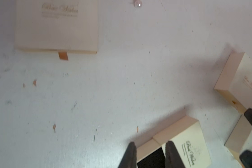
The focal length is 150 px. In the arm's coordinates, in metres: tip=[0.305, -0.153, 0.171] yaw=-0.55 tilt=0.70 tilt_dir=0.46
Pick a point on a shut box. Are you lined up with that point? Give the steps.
Shut box: pixel (56, 7)
Where the gripper would land, going straight down: (107, 110)
Offset right in the image ≈ -0.072 m
Offset up in the image ≈ 0.128 m
Image right, in the arm's axes = (cos(yaw), sin(yaw)) = (cos(-0.55), sin(-0.55)) = (0.853, -0.523)
Image up, in the arm's axes = (-sin(yaw), cos(yaw)) = (0.523, 0.853)
Move = offset right × image right + offset up × image up = -0.072 × (0.853, -0.523) + 0.128 × (0.523, 0.853) = (0.006, 0.147) m
Goal = tip + move = (0.305, -0.153) + (0.006, 0.147) = (0.311, -0.006) m
Distance to move = √(0.006² + 0.147²) = 0.147 m
Lined up (within 0.02 m)? 0.147 ≥ 0.02, so no
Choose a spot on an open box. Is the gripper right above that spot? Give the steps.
Open box: pixel (186, 144)
Where the gripper would land, going straight down: (107, 110)
Offset right in the image ≈ 0.124 m
Offset up in the image ≈ -0.055 m
Image right, in the arm's axes = (cos(yaw), sin(yaw)) = (cos(-0.55), sin(-0.55)) = (0.853, -0.523)
Image up, in the arm's axes = (-sin(yaw), cos(yaw)) = (0.523, 0.853)
Move = offset right × image right + offset up × image up = 0.124 × (0.853, -0.523) + (-0.055) × (0.523, 0.853) = (0.077, -0.112) m
Goal = tip + move = (0.305, -0.153) + (0.077, -0.112) = (0.382, -0.265) m
Distance to move = √(0.077² + (-0.112)²) = 0.136 m
Lined up (within 0.02 m)? 0.136 ≥ 0.02, so no
